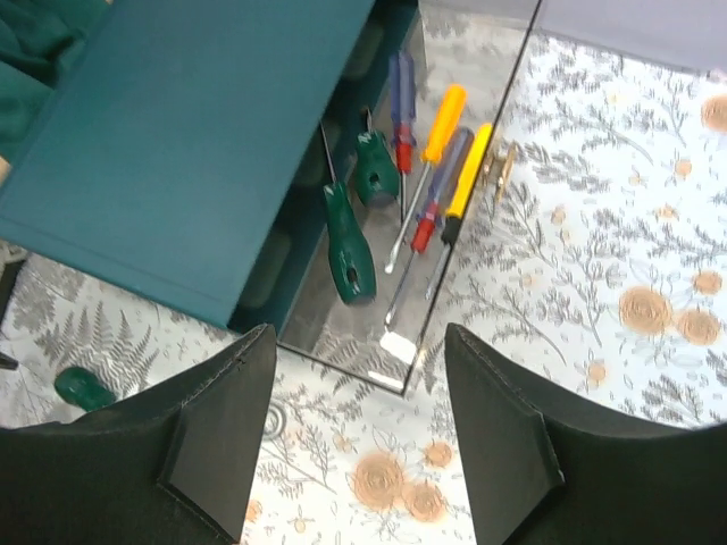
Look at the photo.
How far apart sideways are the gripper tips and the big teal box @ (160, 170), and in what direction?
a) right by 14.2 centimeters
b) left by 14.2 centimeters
b)
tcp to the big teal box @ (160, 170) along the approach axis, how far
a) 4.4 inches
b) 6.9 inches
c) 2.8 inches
b)
